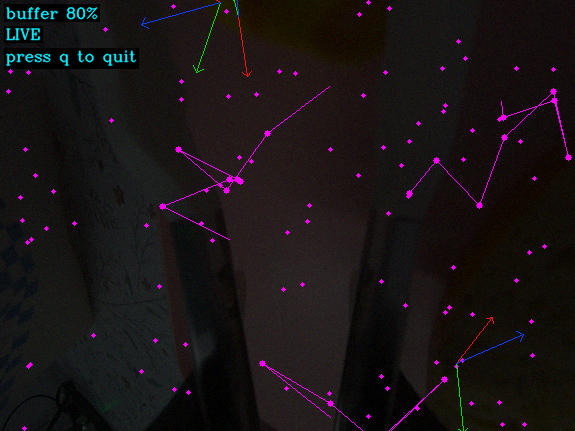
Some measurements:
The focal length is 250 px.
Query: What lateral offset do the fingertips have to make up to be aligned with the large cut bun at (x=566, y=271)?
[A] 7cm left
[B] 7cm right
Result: B
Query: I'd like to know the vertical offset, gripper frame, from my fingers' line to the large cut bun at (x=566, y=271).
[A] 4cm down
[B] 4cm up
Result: B
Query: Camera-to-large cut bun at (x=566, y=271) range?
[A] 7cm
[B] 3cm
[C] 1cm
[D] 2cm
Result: A
